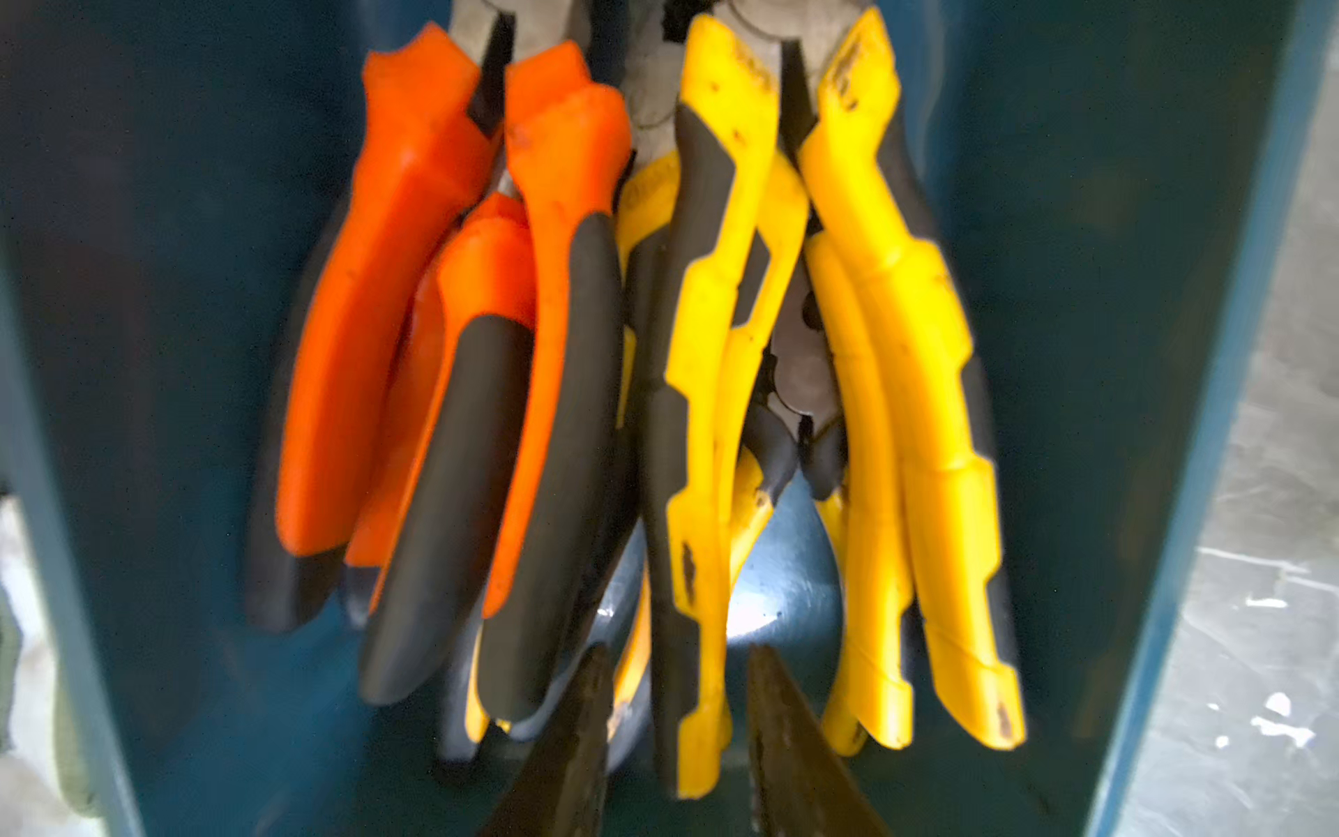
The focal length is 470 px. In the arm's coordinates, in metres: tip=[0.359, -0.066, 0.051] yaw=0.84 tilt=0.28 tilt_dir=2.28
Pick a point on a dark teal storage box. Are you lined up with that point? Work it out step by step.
Dark teal storage box: pixel (178, 239)
Spot straight below the gripper: (674, 669)
Offset right in the image ≈ -0.078 m
Offset up in the image ≈ 0.078 m
Image right, in the arm's axes = (cos(yaw), sin(yaw)) = (cos(0.84), sin(0.84)) = (0.667, 0.745)
Image up, in the arm's axes = (-sin(yaw), cos(yaw)) = (-0.745, 0.667)
Move = offset right × image right + offset up × image up = -0.078 × (0.667, 0.745) + 0.078 × (-0.745, 0.667) = (-0.110, -0.006) m
Target = tip + move = (0.359, -0.066) + (-0.110, -0.006) = (0.249, -0.072) m
Distance to move = √((-0.110)² + (-0.006)²) = 0.110 m
Lined up (within 0.02 m)? 0.110 ≥ 0.02, so no
